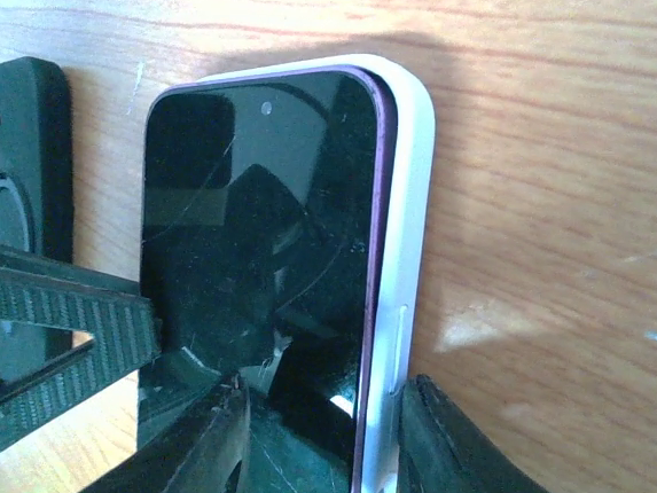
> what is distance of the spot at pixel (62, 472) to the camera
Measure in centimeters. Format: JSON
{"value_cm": 21.1}
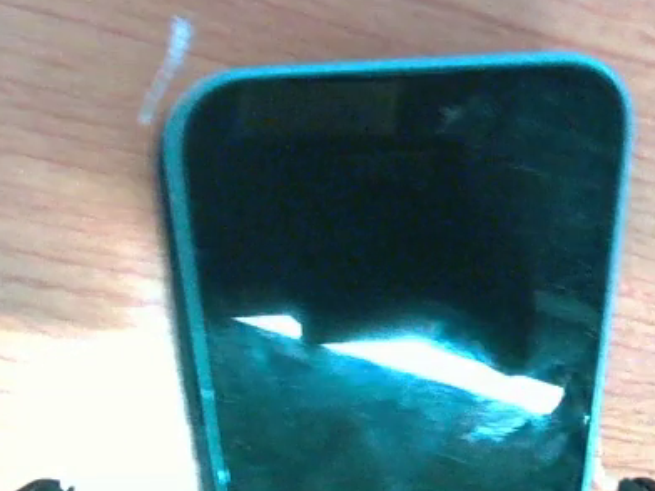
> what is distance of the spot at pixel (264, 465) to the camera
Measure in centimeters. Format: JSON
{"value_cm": 12.0}
